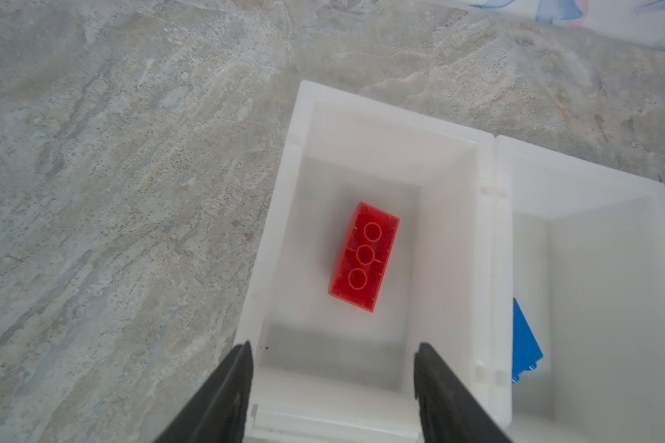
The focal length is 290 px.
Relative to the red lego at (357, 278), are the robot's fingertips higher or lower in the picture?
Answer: lower
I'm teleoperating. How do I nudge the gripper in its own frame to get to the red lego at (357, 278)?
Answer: right by 0.019 m, down by 0.047 m, forward by 0.089 m
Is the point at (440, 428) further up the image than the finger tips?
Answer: no
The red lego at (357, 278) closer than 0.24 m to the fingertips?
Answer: yes
